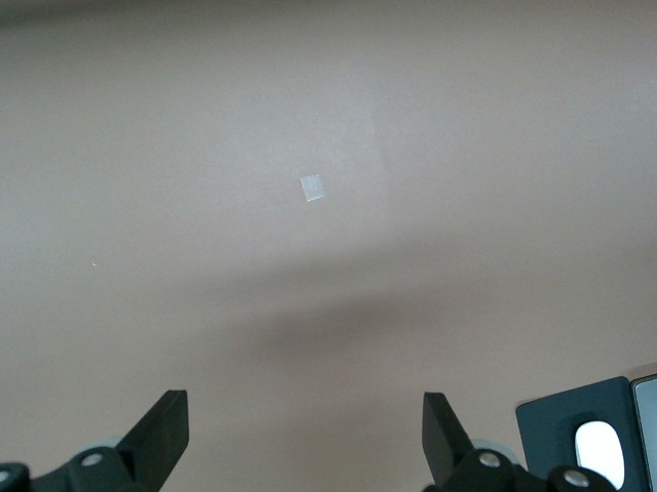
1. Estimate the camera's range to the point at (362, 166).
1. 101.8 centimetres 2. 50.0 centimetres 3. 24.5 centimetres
2. 50.0 centimetres
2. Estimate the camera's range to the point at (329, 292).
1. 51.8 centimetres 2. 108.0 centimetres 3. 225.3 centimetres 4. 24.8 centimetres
1. 51.8 centimetres
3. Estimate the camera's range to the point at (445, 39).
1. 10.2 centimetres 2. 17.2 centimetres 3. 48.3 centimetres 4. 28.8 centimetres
3. 48.3 centimetres
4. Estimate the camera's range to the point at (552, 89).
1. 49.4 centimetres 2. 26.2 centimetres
1. 49.4 centimetres
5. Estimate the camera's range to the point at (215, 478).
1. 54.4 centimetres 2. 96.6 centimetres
1. 54.4 centimetres
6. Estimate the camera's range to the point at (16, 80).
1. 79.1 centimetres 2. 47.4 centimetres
2. 47.4 centimetres
